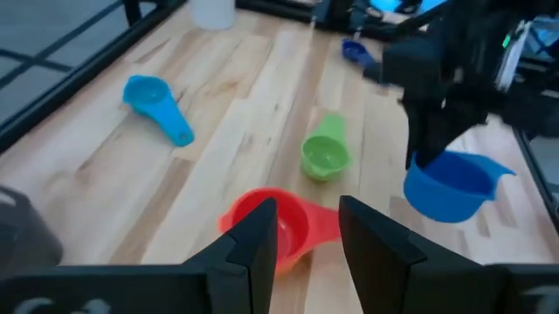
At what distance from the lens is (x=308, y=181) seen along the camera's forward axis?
15.49 inches

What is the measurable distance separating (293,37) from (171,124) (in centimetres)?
39.4

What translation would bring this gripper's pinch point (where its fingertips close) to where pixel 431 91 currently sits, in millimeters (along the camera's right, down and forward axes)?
(109, -74, 113)

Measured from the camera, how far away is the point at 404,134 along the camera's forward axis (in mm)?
483

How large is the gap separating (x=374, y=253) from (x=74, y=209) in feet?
1.17

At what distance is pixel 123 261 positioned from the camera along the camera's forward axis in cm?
29.0

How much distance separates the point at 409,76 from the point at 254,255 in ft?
0.71

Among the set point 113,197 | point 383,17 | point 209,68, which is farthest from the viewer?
point 383,17

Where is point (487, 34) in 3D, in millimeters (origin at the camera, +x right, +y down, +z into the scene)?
(168, -103, 228)

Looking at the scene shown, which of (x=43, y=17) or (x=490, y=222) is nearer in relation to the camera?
(x=490, y=222)

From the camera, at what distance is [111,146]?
15.13 inches

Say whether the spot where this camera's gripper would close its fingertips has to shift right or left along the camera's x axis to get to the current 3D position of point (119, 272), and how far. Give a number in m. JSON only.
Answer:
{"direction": "left", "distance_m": 0.030}

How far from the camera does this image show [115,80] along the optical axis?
474mm

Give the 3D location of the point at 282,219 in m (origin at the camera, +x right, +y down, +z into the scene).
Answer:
(0.001, 0.067, 0.321)

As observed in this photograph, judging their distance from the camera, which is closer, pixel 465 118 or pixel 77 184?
pixel 465 118

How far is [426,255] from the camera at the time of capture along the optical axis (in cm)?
6.1

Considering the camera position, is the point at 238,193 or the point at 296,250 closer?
the point at 296,250

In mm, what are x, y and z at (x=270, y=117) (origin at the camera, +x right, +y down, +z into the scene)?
(-19, -71, 472)

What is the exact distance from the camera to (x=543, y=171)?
17.63 inches

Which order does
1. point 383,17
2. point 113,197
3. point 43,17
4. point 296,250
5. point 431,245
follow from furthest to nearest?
point 43,17, point 383,17, point 113,197, point 296,250, point 431,245

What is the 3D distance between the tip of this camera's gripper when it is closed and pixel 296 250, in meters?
0.20

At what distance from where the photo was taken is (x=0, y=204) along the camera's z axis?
0.23m

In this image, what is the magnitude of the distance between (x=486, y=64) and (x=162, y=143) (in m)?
0.38

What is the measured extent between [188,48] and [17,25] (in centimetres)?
224.6

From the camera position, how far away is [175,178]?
367 mm

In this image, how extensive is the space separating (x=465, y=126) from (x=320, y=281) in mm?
212

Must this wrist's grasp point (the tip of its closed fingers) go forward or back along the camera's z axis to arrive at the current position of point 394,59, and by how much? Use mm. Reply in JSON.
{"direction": "forward", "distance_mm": 123}
